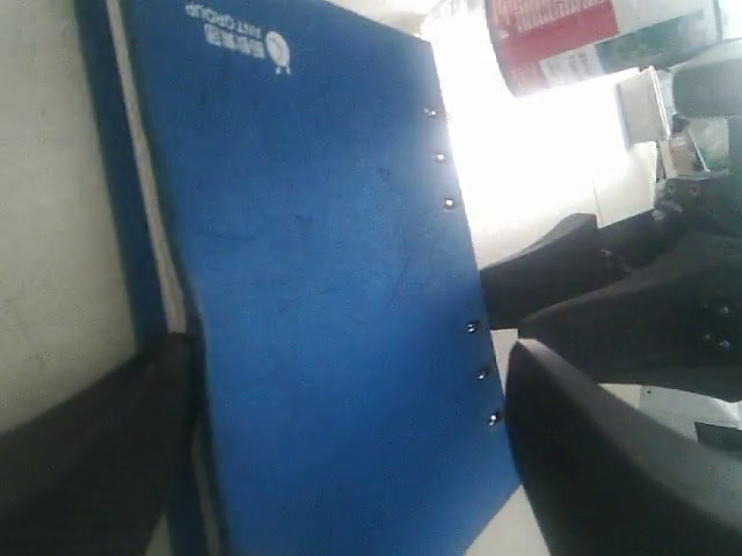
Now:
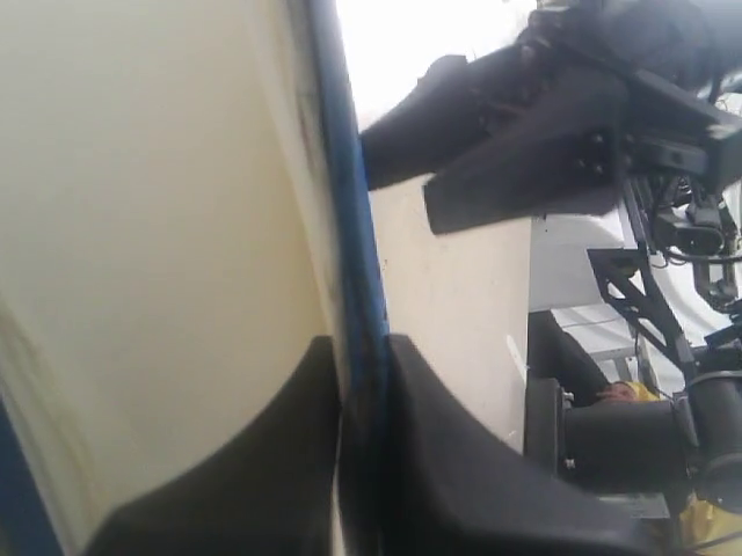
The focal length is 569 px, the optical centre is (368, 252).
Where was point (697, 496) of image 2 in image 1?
out of view
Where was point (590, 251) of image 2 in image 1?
[698, 424]
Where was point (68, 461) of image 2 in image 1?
out of view
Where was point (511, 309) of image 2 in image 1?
hidden
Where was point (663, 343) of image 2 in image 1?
out of view
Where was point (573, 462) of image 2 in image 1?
out of view
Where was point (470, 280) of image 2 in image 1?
hidden
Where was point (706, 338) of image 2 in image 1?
out of view
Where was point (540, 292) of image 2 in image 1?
hidden
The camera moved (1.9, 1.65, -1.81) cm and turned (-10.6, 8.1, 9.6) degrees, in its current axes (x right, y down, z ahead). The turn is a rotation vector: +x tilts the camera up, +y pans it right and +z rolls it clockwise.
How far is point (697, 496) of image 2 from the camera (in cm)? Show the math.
Same point in image 1: out of view, so can't triangulate
Depth by eye ≈ 42.5 cm
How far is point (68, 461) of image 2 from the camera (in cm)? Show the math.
Same point in image 1: out of view, so can't triangulate
Depth by eye ≈ 14.0 cm
